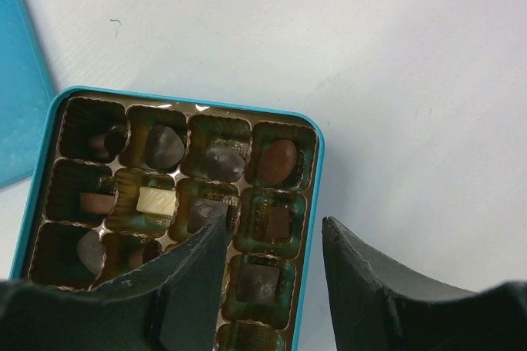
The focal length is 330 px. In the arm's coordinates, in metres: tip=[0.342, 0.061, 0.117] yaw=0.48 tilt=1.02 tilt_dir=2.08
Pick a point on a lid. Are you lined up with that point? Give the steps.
Lid: at (3, 91)
Spot straight below the gripper: (278, 225)
Offset right in the picture: about -0.237 m
Offset up in the picture: about 0.112 m
Picture right, in the arm's axes = (cos(yaw), sin(yaw)) = (cos(0.48), sin(0.48)) = (0.887, 0.462)
Picture up, in the arm's axes = (-sin(yaw), cos(yaw)) = (-0.462, 0.887)
Move = offset right * picture right + offset up * picture up = -0.237 * (0.887, 0.462) + 0.112 * (-0.462, 0.887) = (-0.262, -0.010) m
New position = tip + move = (0.342, 0.061) + (-0.262, -0.010) = (0.080, 0.051) m
Length of the move = sqrt((-0.262)^2 + (-0.010)^2) = 0.262 m
Lined up (within 0.02 m)? 0.262 >= 0.02, so no
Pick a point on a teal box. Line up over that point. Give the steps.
Teal box: at (100, 123)
Spot straight below the gripper: (278, 225)
Offset right in the picture: about -0.126 m
Offset up in the picture: about 0.070 m
Picture right, in the arm's axes = (cos(yaw), sin(yaw)) = (cos(0.48), sin(0.48)) = (0.887, 0.462)
Picture up, in the arm's axes = (-sin(yaw), cos(yaw)) = (-0.462, 0.887)
Move = offset right * picture right + offset up * picture up = -0.126 * (0.887, 0.462) + 0.070 * (-0.462, 0.887) = (-0.144, 0.004) m
New position = tip + move = (0.342, 0.061) + (-0.144, 0.004) = (0.198, 0.065) m
Length of the move = sqrt((-0.144)^2 + 0.004^2) = 0.144 m
Lined up before the move (within 0.02 m)? 0.144 >= 0.02, so no
